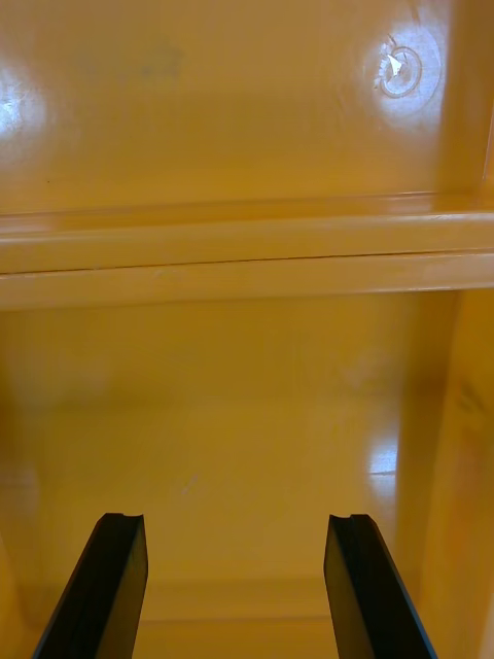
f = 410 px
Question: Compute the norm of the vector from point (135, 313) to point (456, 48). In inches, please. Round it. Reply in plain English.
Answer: Point (135, 313) and point (456, 48) sit about 8 inches from each other.

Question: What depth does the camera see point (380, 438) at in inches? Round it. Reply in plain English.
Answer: The distance between the camera and point (380, 438) comes out to 10 inches.

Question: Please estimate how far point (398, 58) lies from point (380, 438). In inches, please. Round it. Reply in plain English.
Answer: The vector from point (398, 58) to point (380, 438) has a length of 8 inches.

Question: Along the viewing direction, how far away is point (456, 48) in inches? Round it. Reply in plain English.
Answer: The camera is separated from point (456, 48) by 7 inches.

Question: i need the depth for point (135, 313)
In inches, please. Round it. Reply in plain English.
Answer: As far as I can tell, point (135, 313) is 9 inches from the camera.

